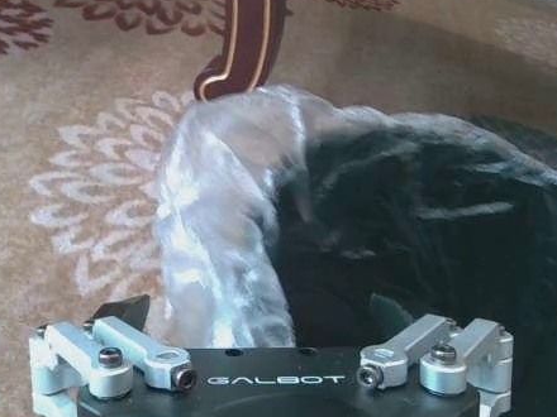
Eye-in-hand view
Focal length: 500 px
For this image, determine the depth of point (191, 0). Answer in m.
0.932
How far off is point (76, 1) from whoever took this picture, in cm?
82.0
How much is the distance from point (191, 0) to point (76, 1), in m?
0.218
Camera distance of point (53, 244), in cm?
46.5
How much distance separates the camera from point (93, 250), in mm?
473
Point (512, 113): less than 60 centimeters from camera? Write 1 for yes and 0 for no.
0
